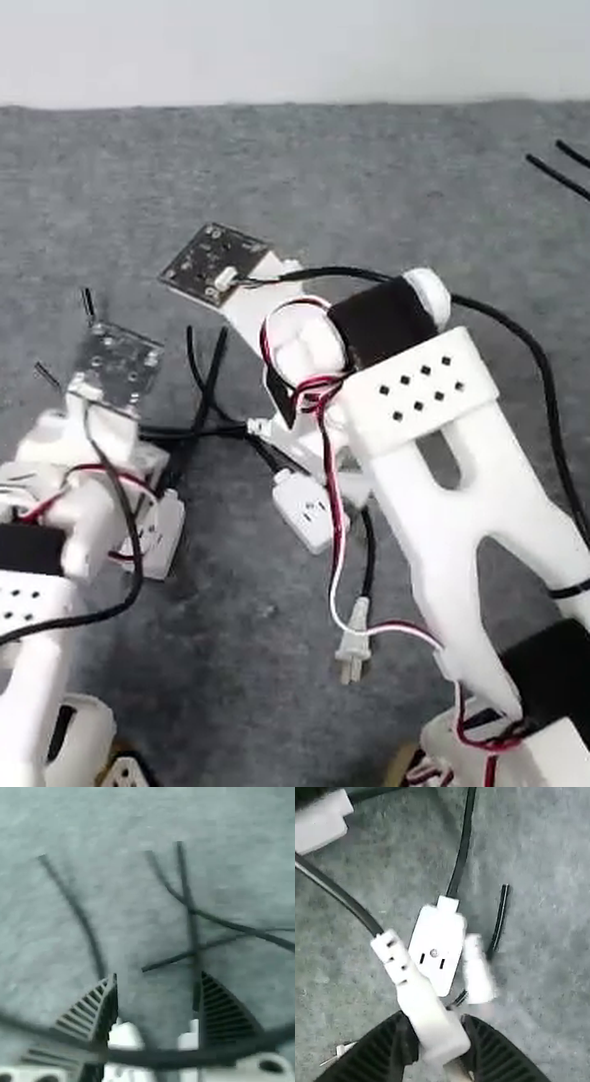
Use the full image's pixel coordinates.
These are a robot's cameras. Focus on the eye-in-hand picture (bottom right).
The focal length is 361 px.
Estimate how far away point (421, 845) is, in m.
0.210
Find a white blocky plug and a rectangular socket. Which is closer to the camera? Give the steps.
White blocky plug: pixel (416, 997), depth ~ 11.9 cm
Rectangular socket: pixel (438, 946), depth ~ 20.6 cm
Compare the depths: 11.9 < 20.6
Answer: white blocky plug
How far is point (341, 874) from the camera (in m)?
0.210
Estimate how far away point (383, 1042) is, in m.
0.108
